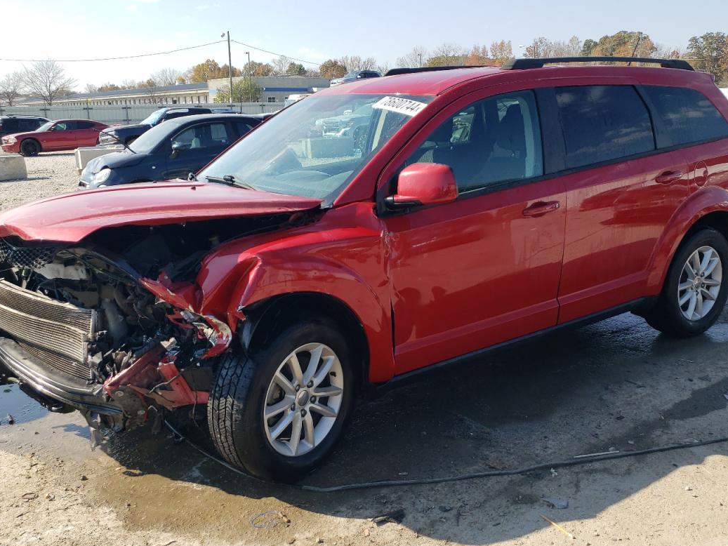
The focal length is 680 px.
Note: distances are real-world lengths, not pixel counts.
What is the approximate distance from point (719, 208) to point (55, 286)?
4.49 m

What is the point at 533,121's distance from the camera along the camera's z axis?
412cm

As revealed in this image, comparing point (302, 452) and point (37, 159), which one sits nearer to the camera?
point (302, 452)

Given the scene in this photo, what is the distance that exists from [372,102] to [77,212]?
1.79 m

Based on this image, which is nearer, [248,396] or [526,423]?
[248,396]

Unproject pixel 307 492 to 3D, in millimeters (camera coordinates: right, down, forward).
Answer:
(-278, 1087, 3365)

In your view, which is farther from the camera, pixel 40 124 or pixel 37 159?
pixel 40 124

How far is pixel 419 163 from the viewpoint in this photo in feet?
11.7

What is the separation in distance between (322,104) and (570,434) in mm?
2560

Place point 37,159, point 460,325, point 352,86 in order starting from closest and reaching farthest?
point 460,325 < point 352,86 < point 37,159

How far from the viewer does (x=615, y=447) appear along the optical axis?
3.71 m

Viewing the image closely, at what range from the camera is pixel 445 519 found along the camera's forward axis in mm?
3108

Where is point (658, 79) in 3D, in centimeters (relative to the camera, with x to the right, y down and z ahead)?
(212, -139, 490)

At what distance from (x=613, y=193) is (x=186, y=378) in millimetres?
2892

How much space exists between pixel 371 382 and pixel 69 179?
57.7ft

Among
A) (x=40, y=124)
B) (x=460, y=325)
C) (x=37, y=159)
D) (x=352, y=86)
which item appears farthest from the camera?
(x=40, y=124)

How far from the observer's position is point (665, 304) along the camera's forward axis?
4984 millimetres

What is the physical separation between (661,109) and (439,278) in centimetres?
239

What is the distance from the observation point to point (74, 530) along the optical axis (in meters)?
3.12

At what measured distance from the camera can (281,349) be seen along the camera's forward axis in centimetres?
315

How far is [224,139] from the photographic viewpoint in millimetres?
12218

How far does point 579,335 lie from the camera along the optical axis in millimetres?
5523

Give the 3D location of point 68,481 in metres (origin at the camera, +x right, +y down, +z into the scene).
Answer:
(-1.53, 1.08, 3.53)
